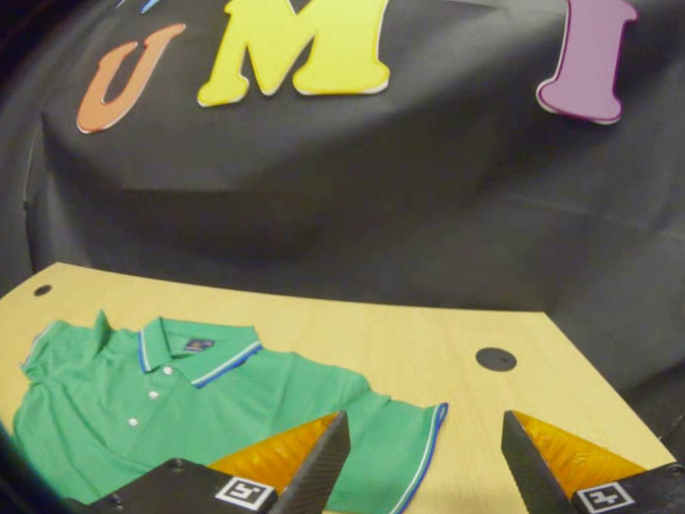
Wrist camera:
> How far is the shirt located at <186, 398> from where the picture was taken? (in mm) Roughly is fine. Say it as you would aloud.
two hundred eighty-one millimetres
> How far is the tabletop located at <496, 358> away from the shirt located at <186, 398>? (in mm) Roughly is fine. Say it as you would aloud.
three hundred eighty-one millimetres
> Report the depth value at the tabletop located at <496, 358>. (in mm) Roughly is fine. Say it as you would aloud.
three hundred sixty-six millimetres
